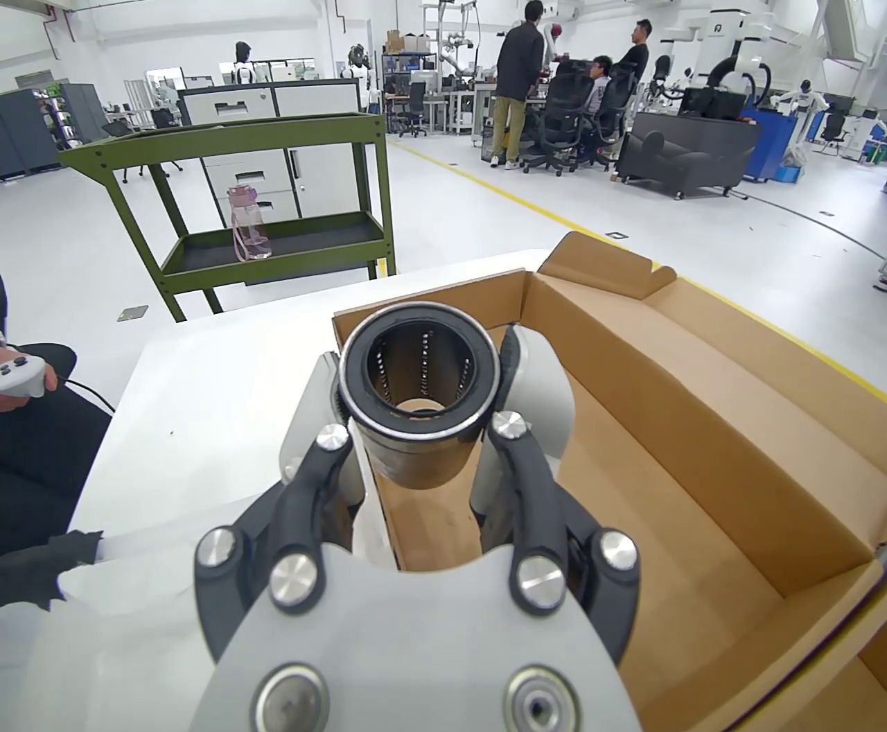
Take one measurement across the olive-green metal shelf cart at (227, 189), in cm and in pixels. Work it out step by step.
Physical size ~ 38.0 cm
Edge pixels: (219, 123), (239, 281)
Size in pixels = sqrt((239 - 219)**2 + (281 - 123)**2) = 159 px
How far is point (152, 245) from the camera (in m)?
2.248
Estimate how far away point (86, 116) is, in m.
4.212
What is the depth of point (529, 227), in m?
2.314
